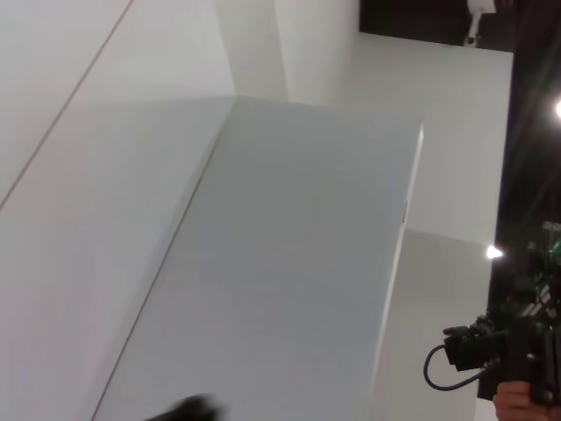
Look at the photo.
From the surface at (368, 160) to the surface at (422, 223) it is 122.0cm.
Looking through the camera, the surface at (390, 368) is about 184.7cm away.
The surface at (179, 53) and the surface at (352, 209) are 39.8cm apart.
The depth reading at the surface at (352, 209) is 95.3cm.
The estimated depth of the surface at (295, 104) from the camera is 110.2cm.
